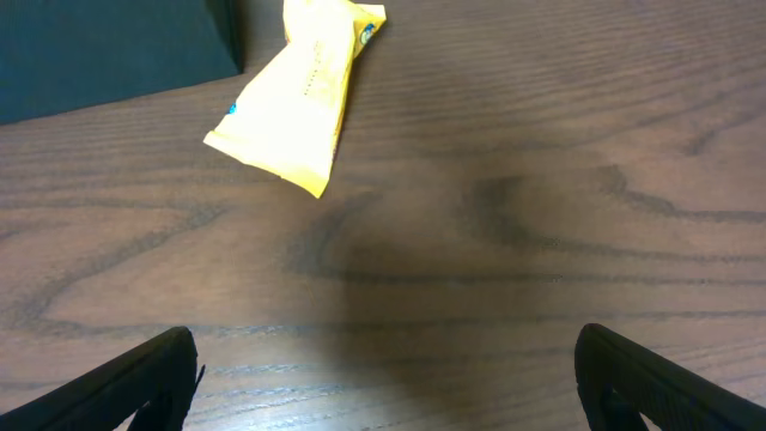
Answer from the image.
Measured along the approach axis, the fingertips are short of the yellow plastic sweet packet by 13.1 cm.
In the gripper's camera frame, the direction toward the yellow plastic sweet packet is up.
To bring the tool in line with the yellow plastic sweet packet, nudge it left.
